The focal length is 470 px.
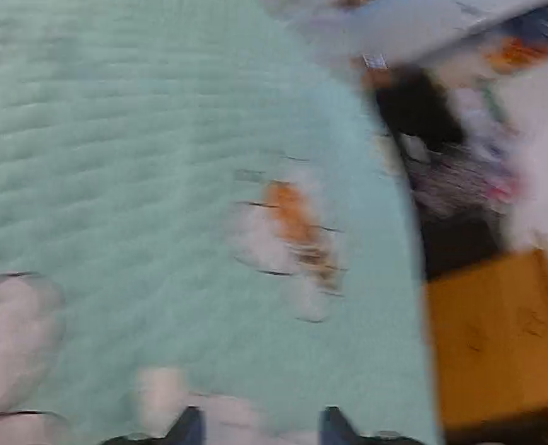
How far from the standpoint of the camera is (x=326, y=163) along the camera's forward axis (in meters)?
0.570

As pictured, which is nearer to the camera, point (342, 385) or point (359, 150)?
point (342, 385)

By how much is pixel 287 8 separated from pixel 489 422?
104.0cm

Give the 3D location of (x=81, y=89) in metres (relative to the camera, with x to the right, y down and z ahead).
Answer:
(-0.125, -0.092, 0.285)

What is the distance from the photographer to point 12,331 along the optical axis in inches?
7.20

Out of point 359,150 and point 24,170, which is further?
point 359,150

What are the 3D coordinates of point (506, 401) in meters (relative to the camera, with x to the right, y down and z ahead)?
(0.575, 0.413, 0.985)

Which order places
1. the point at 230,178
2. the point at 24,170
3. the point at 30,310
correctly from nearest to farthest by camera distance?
the point at 30,310 < the point at 24,170 < the point at 230,178

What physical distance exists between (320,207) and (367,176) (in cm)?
20.1

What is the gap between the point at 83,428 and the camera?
18.9 centimetres

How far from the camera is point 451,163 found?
59.01 inches

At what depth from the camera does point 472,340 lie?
111.7 centimetres

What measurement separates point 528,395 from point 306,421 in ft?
2.968

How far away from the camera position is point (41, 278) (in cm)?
20.7

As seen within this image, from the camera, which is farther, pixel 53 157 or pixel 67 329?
pixel 53 157

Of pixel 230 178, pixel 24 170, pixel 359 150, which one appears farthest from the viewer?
pixel 359 150

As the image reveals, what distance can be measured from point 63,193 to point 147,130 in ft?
0.331

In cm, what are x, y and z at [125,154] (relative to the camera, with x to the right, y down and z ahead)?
(-9.6, -4.6, 29.5)

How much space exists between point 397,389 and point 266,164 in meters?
0.275

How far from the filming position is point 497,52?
2230mm

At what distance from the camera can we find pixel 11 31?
253 millimetres

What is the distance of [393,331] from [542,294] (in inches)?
30.28

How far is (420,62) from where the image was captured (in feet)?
7.773
